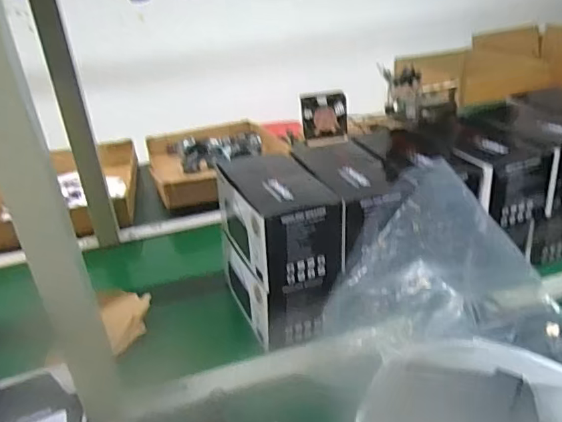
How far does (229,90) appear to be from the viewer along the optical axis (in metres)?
1.892

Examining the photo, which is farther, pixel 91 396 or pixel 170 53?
pixel 170 53

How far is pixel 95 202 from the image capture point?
2.999 ft

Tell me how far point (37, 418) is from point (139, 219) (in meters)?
0.760

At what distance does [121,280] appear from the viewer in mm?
1027

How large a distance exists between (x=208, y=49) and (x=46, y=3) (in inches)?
41.39

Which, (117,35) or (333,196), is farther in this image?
(117,35)

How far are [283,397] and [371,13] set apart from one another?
187.7cm

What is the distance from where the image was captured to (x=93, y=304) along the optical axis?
20.72 inches

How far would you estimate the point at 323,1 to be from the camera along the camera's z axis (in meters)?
1.953

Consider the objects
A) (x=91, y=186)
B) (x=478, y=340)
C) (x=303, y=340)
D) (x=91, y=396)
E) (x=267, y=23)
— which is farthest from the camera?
(x=267, y=23)

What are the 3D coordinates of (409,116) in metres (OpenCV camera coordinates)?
(0.369, -0.271, 1.435)

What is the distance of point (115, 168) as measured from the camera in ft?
4.419

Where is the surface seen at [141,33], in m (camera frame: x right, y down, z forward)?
(-0.438, -0.555, 1.554)

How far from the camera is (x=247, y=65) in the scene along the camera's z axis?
1913 millimetres

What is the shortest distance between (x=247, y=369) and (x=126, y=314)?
18.0 cm

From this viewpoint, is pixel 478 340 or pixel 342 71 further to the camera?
pixel 342 71

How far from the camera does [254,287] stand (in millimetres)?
642

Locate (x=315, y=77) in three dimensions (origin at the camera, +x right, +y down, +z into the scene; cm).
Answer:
(13.6, -53.9, 201.4)

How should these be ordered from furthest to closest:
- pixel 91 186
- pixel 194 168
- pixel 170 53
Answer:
pixel 170 53, pixel 194 168, pixel 91 186

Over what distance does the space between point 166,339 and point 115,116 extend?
3.254 feet

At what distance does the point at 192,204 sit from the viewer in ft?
3.402

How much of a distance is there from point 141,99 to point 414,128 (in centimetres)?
86.1
